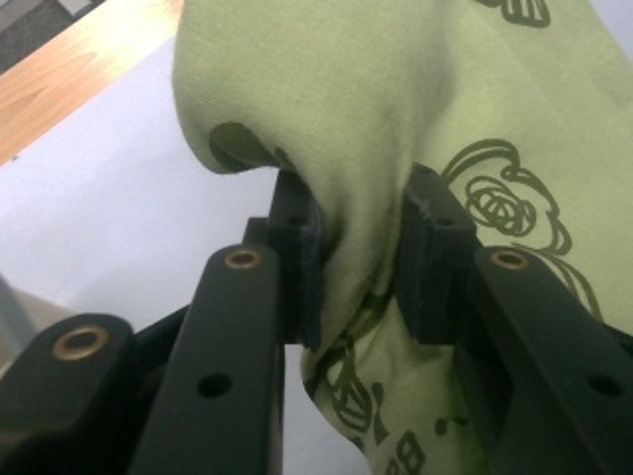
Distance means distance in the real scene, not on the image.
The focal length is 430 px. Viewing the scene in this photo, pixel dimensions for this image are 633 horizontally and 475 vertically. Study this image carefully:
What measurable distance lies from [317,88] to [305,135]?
10 millimetres

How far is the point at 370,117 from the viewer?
0.297 feet

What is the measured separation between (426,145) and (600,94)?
56 mm

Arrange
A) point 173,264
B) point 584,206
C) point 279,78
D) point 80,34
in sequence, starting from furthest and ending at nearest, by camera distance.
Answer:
point 80,34, point 173,264, point 584,206, point 279,78

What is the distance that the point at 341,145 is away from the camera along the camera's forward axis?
0.088 metres

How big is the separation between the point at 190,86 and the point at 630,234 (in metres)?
0.110

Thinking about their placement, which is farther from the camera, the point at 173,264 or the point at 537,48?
the point at 173,264

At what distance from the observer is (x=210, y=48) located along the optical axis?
86 millimetres

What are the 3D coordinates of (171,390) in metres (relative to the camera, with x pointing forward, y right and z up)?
(0.051, -0.017, -0.018)

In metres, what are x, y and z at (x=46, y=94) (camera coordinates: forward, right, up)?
(0.322, -0.202, 0.108)

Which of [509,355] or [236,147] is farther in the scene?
[236,147]

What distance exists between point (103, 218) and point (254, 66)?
0.683ft

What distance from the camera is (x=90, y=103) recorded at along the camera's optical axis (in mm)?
292

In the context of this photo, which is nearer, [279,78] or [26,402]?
[26,402]

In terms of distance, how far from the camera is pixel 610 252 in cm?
10.4

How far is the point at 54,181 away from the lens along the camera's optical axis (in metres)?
0.272

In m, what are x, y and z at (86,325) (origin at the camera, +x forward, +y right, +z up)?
(0.065, -0.035, -0.013)

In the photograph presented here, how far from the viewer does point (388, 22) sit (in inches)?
3.63

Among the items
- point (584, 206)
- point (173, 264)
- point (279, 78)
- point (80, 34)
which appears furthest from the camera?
point (80, 34)

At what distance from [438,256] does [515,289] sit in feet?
0.056

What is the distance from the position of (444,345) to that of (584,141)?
0.232 ft

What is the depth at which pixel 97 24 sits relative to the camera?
34.0cm

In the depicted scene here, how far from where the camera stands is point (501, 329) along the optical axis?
0.065 meters
